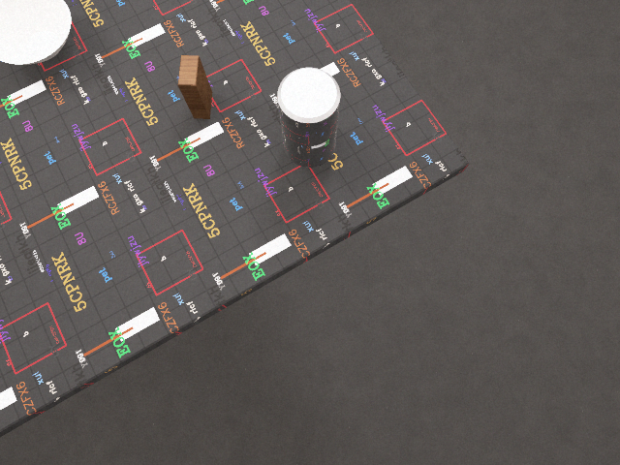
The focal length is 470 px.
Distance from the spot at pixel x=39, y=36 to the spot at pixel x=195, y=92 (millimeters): 276
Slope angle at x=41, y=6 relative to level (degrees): 51
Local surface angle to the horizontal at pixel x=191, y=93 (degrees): 90
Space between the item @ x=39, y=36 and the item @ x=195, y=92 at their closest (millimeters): 170
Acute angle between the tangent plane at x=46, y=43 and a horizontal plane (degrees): 0
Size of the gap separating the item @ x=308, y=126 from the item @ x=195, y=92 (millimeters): 102
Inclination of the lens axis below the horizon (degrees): 74
